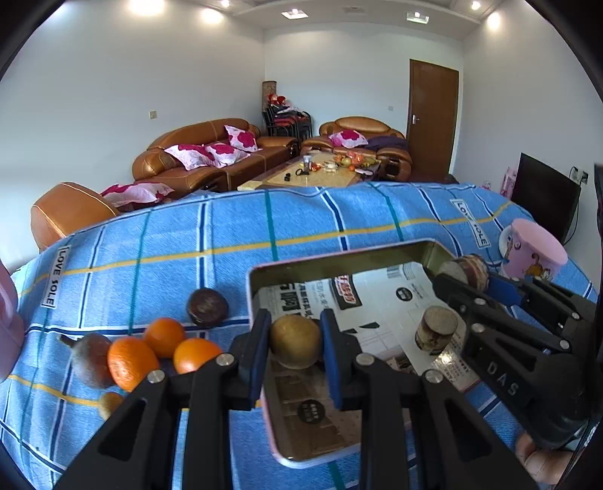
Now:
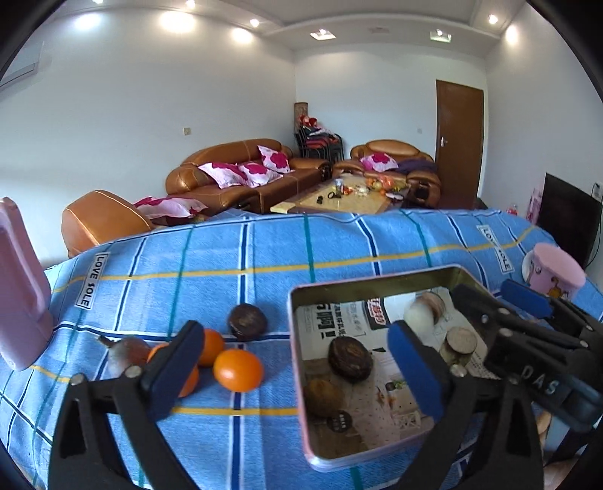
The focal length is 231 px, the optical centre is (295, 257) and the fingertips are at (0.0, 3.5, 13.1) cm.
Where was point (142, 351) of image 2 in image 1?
[102, 348]
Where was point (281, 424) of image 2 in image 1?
[249, 417]
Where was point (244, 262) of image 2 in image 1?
[202, 243]
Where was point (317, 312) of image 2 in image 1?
[280, 293]
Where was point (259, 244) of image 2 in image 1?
[218, 223]
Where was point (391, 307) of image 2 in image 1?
[360, 284]
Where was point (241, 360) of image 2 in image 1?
[201, 349]
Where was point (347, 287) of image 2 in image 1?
[312, 265]
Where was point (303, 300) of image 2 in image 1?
[264, 280]
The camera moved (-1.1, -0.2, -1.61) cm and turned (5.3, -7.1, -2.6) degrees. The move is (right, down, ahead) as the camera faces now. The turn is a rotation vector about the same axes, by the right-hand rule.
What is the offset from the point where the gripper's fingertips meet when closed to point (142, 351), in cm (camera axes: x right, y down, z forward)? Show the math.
Same point in image 1: (102, 348)
Lens distortion: too large to triangulate
Depth ≈ 15.3 cm
Right of the camera ≈ -13.0 cm
Down from the camera ≈ 8.0 cm
Offset = (right, down, depth) − fingertips = (-13.0, 8.0, 15.3) − (0.0, 3.5, 13.1) = (-13.0, 4.5, 2.2) cm
Would the fingertips close on that exact spot? no
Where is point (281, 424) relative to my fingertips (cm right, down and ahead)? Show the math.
Same point in image 1: (249, 417)
Lens distortion: too large to triangulate
Depth ≈ 13.7 cm
Right of the camera ≈ -1.0 cm
Down from the camera ≈ 12.2 cm
Offset = (right, down, depth) − fingertips = (-1.0, 12.2, 13.7) − (0.0, 3.5, 13.1) = (-1.0, 8.7, 0.6) cm
Would the fingertips close on that exact spot? no
